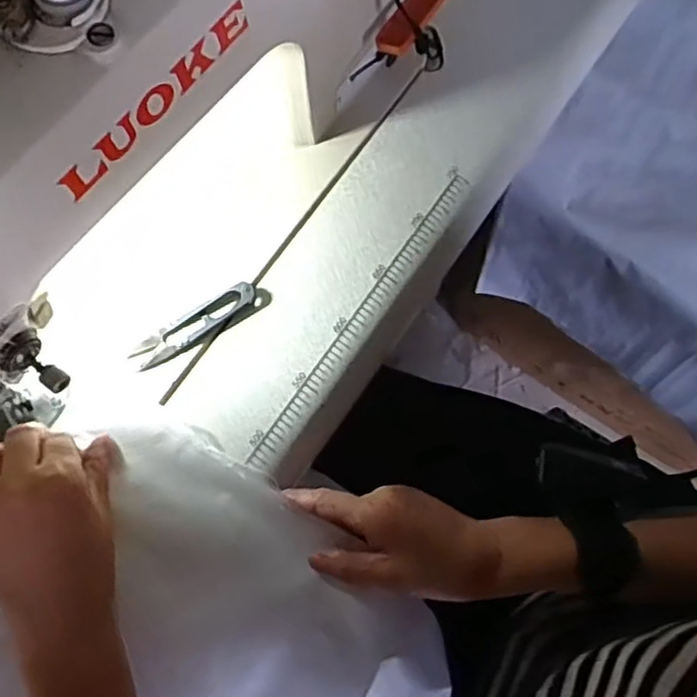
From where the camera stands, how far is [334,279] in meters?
0.50

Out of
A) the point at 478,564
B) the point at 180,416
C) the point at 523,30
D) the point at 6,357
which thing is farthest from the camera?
the point at 523,30

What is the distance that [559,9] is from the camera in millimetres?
570

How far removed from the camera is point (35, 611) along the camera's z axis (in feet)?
1.17

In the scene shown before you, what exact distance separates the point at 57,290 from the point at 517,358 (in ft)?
3.10

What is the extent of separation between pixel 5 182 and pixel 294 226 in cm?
24.6

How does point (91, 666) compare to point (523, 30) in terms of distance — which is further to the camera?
point (523, 30)

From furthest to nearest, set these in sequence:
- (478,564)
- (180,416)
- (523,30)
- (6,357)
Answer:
(523,30) > (180,416) > (478,564) > (6,357)

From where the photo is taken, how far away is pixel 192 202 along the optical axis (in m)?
0.50

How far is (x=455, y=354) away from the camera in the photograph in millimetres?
1296

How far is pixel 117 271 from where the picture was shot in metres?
0.48

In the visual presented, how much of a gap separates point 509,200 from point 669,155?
0.636ft

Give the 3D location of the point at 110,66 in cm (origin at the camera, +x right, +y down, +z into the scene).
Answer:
(-10.4, -12.3, 28.8)

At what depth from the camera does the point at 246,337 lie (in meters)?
0.49

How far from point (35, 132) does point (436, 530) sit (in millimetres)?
316

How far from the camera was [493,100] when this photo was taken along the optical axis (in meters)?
0.55

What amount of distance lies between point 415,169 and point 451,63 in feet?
0.32

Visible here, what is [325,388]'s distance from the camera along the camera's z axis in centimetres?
47.7

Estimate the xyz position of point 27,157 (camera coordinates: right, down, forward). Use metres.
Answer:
(-0.136, -0.081, 0.280)

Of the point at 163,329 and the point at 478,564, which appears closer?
the point at 478,564

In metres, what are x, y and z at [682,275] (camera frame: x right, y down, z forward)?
(0.372, -0.081, 0.732)

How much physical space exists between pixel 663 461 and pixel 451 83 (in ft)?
3.10

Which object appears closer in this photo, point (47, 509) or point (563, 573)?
point (47, 509)
